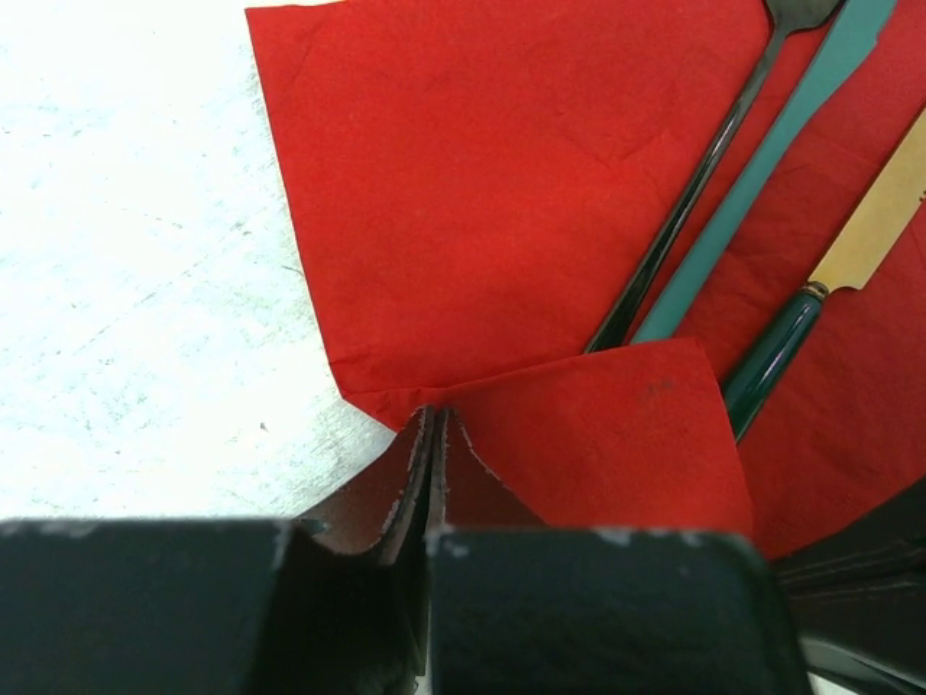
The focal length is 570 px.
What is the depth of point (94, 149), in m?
0.147
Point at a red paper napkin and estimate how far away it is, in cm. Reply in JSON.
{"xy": [486, 158], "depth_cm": 15.7}
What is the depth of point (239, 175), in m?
0.149
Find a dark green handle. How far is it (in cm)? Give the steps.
Pixel: (754, 377)
Edges: (753, 346), (786, 367)
Size in the image = sqrt((786 - 753)**2 + (367 - 346)**2) = 39 px
Real size ~ 1.1 cm
Distance from the camera = focal length * real size / size in the image = 570 * 1.1 / 39 = 16.1 cm
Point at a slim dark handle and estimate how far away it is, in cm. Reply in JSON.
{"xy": [622, 314], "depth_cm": 15.6}
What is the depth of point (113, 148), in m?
0.147
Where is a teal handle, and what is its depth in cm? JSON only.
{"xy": [850, 39], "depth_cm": 16.5}
